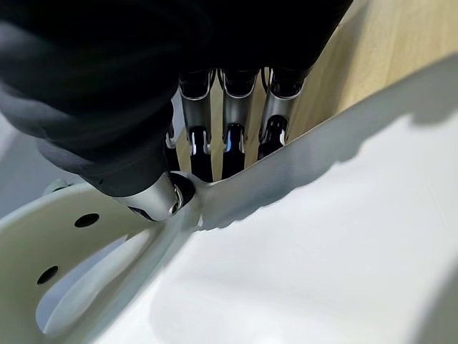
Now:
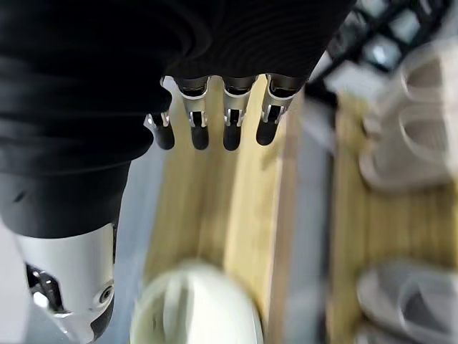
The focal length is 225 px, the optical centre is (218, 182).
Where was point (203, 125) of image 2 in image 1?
moved
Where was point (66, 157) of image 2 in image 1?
on the gripper
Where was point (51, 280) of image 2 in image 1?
on the gripper
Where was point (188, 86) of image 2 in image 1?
on the gripper
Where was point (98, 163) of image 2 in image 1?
on the gripper
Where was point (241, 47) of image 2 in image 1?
on the gripper
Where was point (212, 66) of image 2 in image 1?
on the gripper
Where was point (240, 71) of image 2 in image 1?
on the gripper
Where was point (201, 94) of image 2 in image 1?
on the gripper
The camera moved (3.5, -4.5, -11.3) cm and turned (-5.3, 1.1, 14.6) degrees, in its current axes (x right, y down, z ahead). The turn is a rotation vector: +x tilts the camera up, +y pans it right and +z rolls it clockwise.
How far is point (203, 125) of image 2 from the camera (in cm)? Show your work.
Match in image 1: it moved, so can't triangulate
Depth by eye: about 16.5 cm
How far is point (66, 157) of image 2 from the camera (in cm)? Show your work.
Match in image 1: it moves with the camera, so can't triangulate
Depth by eye: about 5.3 cm
